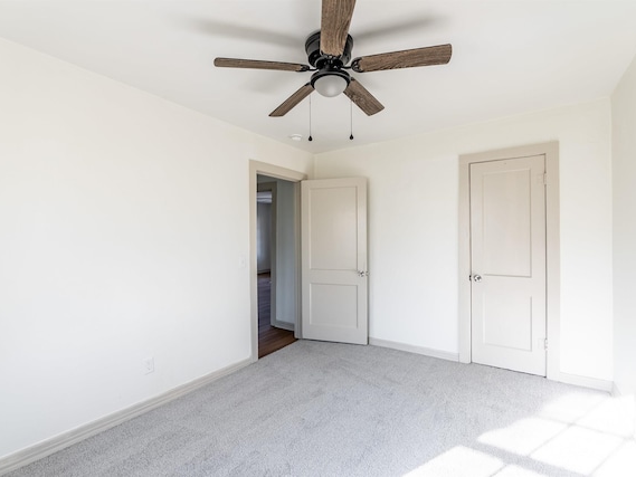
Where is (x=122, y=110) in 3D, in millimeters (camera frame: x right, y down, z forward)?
(-1438, -944, 2335)

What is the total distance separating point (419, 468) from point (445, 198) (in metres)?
2.50

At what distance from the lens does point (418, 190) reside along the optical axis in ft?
11.9

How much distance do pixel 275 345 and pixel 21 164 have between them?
298 cm

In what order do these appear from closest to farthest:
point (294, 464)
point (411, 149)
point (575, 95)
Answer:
point (294, 464), point (575, 95), point (411, 149)

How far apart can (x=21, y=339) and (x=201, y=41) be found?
6.64 feet

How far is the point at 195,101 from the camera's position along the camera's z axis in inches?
104

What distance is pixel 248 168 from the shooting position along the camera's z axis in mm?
3362

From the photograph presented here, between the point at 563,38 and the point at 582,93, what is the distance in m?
1.02

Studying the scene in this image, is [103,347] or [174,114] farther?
[174,114]

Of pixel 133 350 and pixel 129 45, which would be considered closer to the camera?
pixel 129 45

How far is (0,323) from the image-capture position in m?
1.77

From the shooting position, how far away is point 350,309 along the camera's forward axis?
394 cm

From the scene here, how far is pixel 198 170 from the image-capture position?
2.87 metres

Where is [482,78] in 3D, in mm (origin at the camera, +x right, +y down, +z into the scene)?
(1166, -1137, 2331)

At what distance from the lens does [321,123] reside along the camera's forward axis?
3195mm

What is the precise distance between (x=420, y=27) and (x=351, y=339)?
321 centimetres

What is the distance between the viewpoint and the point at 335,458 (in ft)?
6.29

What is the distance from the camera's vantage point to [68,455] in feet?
6.36

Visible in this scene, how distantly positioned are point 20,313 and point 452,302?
3.55 metres

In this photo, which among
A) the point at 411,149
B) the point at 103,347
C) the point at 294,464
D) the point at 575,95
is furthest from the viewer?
the point at 411,149

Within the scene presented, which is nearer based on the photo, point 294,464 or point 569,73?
point 294,464

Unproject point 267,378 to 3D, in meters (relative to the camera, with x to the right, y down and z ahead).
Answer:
(-0.47, 1.31, 3.01)
